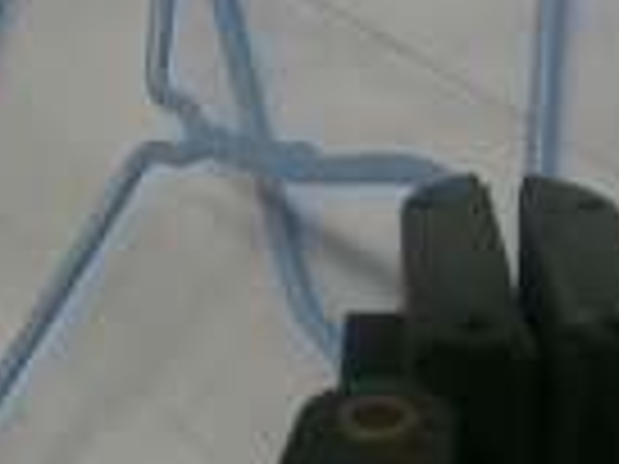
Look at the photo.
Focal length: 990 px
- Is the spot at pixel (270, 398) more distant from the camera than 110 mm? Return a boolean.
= true
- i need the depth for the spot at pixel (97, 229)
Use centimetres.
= 23.4
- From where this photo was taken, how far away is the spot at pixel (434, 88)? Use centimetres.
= 19.4
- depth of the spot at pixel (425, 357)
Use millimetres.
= 77
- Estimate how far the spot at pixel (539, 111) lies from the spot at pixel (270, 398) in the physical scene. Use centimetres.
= 7.9
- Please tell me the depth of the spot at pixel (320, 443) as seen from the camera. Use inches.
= 2.7
